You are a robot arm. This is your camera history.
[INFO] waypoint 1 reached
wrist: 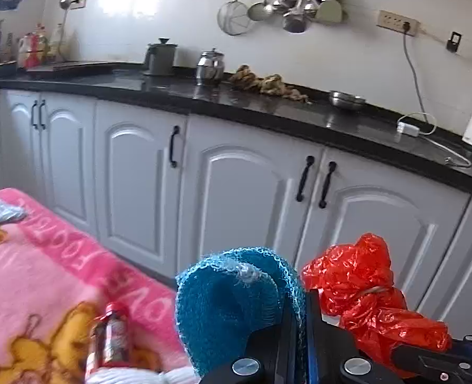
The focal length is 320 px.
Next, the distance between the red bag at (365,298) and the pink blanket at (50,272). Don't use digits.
four hundred forty-one millimetres

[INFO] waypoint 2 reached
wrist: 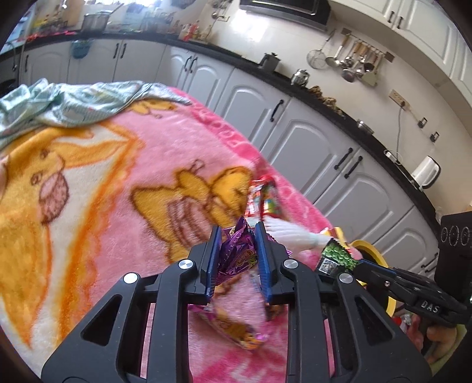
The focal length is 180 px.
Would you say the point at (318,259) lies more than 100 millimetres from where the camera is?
yes

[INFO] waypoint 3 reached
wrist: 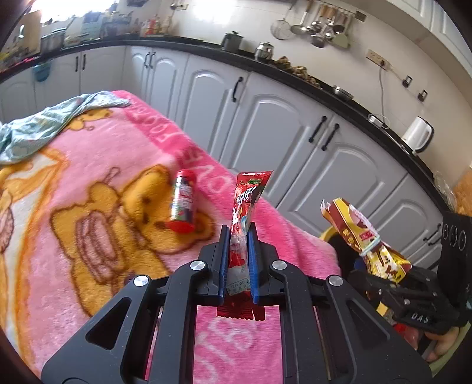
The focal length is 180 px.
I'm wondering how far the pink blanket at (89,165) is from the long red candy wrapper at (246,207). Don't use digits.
two hundred seventy-eight millimetres

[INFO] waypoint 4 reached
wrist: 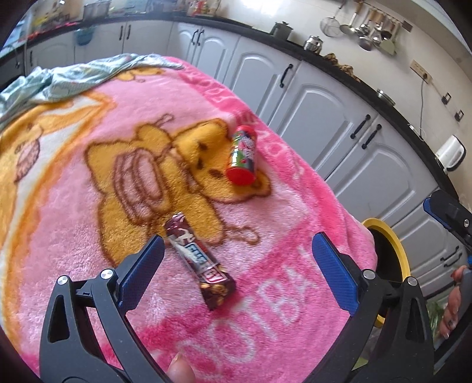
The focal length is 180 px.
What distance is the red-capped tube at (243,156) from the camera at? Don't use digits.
two hundred one millimetres

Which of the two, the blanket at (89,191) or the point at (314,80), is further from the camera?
the point at (314,80)

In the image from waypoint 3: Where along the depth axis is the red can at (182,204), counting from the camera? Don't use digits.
two hundred thirteen millimetres

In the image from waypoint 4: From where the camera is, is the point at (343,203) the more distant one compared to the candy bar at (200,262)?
yes

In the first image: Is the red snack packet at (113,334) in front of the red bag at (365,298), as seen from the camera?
no

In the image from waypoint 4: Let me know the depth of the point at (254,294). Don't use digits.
one hundred thirty-six millimetres

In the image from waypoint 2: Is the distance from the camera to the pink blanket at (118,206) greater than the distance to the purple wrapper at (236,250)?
yes

